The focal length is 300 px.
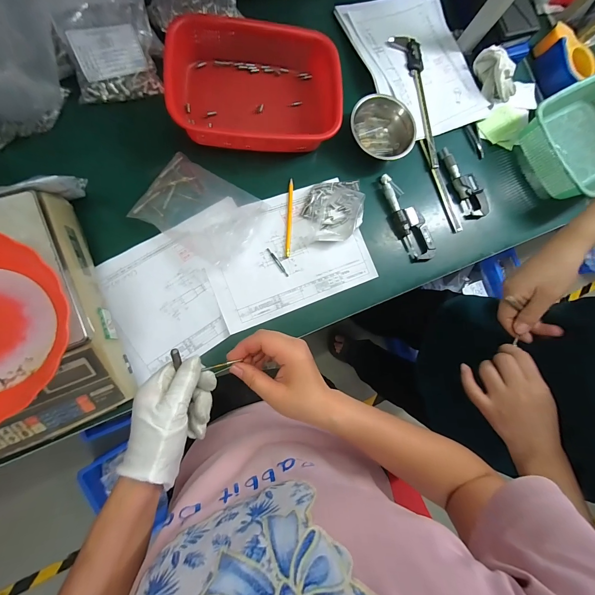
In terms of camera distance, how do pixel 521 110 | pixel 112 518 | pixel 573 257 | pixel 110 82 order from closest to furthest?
1. pixel 112 518
2. pixel 573 257
3. pixel 110 82
4. pixel 521 110

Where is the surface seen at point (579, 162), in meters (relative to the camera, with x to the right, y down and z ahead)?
(0.638, -0.304, 0.667)

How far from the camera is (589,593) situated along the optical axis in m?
0.156

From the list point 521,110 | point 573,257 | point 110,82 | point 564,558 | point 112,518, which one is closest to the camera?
point 564,558

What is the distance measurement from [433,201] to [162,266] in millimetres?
532

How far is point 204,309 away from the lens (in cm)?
50.4

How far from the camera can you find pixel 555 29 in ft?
1.985

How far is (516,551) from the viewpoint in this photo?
0.193 m

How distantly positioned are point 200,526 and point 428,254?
0.544m

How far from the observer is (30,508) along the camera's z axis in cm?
105.7

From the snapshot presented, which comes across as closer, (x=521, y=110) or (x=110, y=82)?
(x=110, y=82)

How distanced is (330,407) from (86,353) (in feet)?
1.073

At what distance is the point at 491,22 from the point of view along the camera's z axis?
1.820 feet

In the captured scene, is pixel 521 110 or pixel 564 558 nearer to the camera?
pixel 564 558

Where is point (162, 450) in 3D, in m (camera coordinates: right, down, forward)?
(-0.113, 0.128, 0.247)

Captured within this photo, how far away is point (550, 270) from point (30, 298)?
0.610 meters

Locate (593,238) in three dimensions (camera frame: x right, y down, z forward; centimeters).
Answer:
(33.1, -6.6, 33.0)

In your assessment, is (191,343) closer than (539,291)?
No

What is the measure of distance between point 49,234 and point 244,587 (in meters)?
0.429

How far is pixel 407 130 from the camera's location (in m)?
0.556

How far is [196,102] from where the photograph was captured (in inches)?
20.36

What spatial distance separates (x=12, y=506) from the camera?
102.0cm

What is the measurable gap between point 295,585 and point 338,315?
1.350ft
